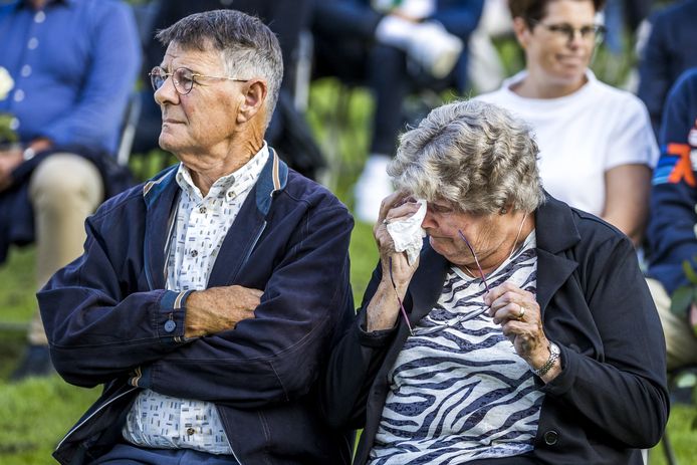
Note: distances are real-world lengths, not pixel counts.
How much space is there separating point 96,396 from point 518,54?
7.35 m

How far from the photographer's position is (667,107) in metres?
9.16

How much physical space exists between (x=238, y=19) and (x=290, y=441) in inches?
49.5

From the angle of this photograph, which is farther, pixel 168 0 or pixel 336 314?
pixel 168 0

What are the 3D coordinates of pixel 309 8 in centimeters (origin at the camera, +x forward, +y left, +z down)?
(1569, 25, -147)

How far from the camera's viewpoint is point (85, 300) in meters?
6.73

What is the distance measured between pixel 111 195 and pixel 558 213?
5.08 m

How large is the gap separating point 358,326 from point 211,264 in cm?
59

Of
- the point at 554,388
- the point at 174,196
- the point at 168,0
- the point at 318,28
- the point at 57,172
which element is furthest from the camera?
the point at 318,28

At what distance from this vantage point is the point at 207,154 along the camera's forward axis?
22.9 feet

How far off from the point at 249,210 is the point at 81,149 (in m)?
4.58

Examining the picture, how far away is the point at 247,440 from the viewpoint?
6.45 m

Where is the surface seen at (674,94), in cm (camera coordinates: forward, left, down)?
(913, -125, -53)

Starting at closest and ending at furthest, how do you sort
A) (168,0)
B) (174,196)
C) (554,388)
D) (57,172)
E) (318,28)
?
(554,388), (174,196), (57,172), (168,0), (318,28)

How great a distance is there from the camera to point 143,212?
7.11 metres

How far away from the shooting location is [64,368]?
6.76 m

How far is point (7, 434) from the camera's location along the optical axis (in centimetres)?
998

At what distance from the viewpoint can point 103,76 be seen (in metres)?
11.9

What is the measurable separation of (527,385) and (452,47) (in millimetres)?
10129

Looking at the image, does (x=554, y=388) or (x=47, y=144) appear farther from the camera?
(x=47, y=144)

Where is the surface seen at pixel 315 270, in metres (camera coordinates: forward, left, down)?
(6.72, 0.09, 0.11)

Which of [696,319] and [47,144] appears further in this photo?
[47,144]

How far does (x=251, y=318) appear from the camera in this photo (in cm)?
657
